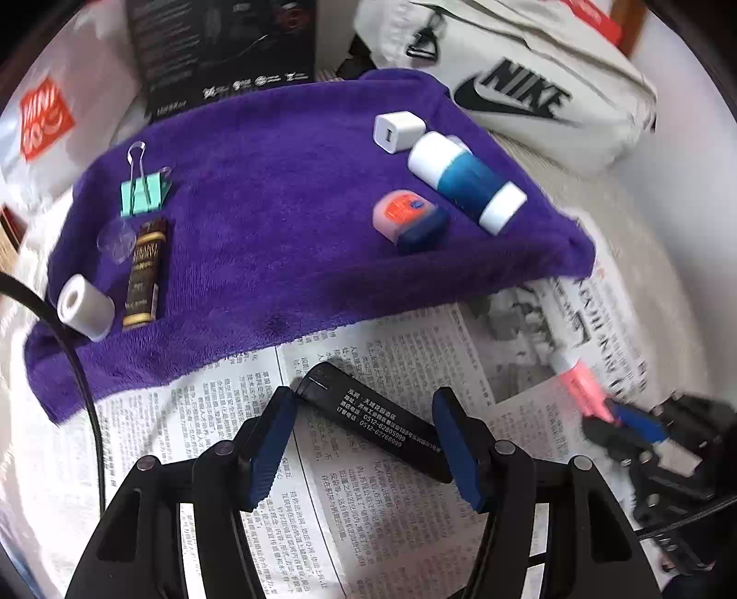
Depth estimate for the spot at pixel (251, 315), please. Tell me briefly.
The z-distance from the camera to the spot at pixel (251, 315) is 10.1 cm.
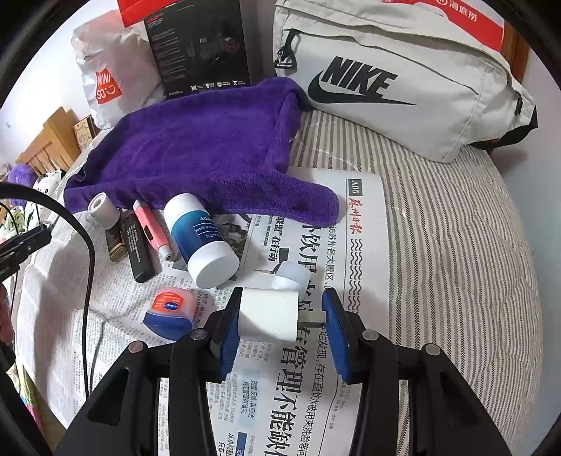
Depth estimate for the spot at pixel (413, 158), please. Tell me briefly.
The z-distance from the camera to the spot at pixel (413, 158) is 22.4 cm.
